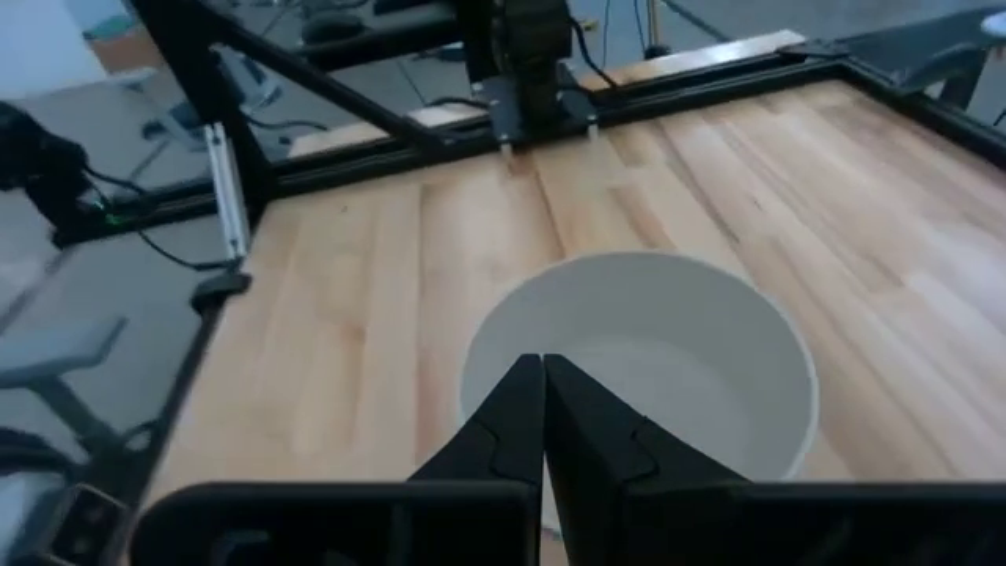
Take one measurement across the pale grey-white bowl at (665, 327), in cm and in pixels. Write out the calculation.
Actual span ≈ 16.7 cm
Edges: (486, 318), (817, 389)
Span in pixels = √((817 - 486)² + (389 - 318)²) = 339 px
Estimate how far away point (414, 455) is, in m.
0.339
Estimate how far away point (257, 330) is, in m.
0.461
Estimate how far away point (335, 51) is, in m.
0.934
